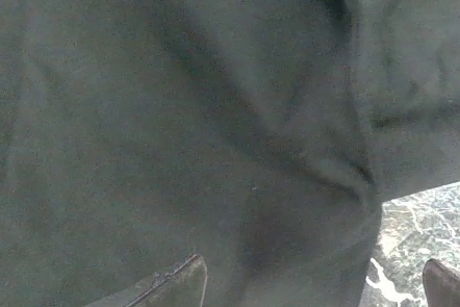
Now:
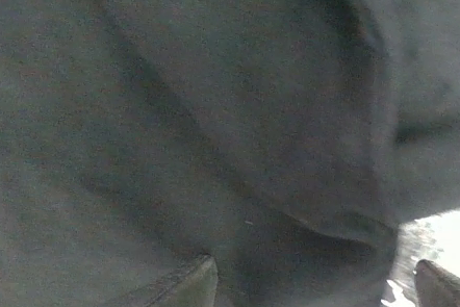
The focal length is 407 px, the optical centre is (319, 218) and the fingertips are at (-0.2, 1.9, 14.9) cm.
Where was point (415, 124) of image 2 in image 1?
[393, 114]
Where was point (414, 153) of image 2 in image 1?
[393, 136]
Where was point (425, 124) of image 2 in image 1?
[400, 114]
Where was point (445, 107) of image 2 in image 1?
[416, 103]
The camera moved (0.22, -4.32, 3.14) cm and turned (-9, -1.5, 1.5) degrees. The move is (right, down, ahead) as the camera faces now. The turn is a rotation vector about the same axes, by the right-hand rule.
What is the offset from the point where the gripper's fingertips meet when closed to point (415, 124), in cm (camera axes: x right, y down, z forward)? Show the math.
In image 1: (393, 114)
Lens distortion: small
Corrected for the turn = (393, 114) rotated by (9, 1.5, -1.5) degrees = (405, 39)
Parallax in y = 39 - 124 = -85 px
Pixels from centre = 39 - 218 = -179 px
Depth = (focal length · move down - pixels from centre · move ahead) / parallax = (407 · (-4.32) - (-179) · 3.14) / (-85) = (-1758.24 - (-562.06)) / (-85) = -1196.18 / (-85) = 14.1 cm
Right of the camera = (x - centre x) · depth / focal length = (415 - 319) · 14.1 / 407 = 3.3 cm
Down from the camera = (y - centre y) · depth / focal length = (124 - 218) · 14.1 / 407 = -3.3 cm
Offset = (right, down, depth) - fingertips = (3.3, -3.3, 14.1) - (-0.2, 1.9, 14.9) = (3.5, -5.2, -0.8) cm
Would the fingertips close on that exact spot? no
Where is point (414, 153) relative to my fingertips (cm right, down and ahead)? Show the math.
In image 1: (393, 136)
Lens distortion: small
Corrected for the turn = (393, 136) rotated by (9, 1.5, -1.5) degrees = (405, 64)
Parallax in y = 64 - 153 = -89 px
Pixels from centre = 64 - 218 = -154 px
Depth = (focal length · move down - pixels from centre · move ahead) / parallax = (407 · (-4.32) - (-154) · 3.14) / (-89) = (-1758.24 - (-483.56)) / (-89) = -1274.68 / (-89) = 14.3 cm
Right of the camera = (x - centre x) · depth / focal length = (414 - 319) · 14.3 / 407 = 3.3 cm
Down from the camera = (y - centre y) · depth / focal length = (153 - 218) · 14.3 / 407 = -2.3 cm
Offset = (right, down, depth) - fingertips = (3.3, -2.3, 14.3) - (-0.2, 1.9, 14.9) = (3.5, -4.2, -0.6) cm
Would the fingertips close on that exact spot? no
